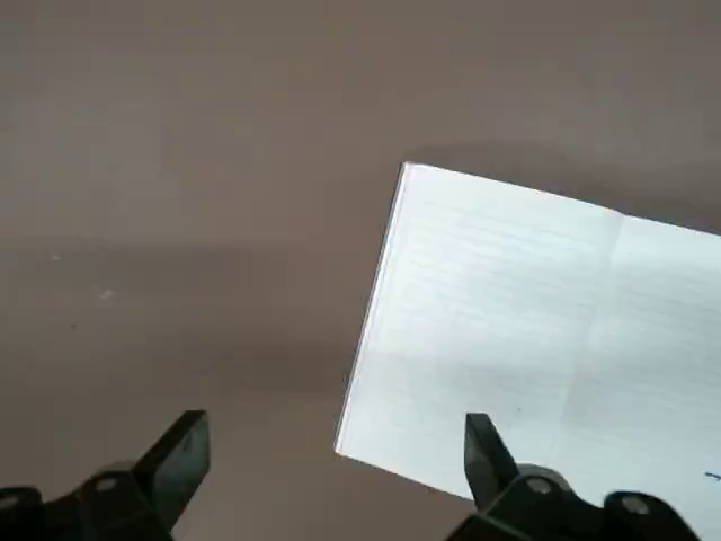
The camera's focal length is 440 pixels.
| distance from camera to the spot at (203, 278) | 30.3 cm. |
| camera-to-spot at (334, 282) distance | 29.7 cm. |
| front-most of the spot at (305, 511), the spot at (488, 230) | The spot at (488, 230). |
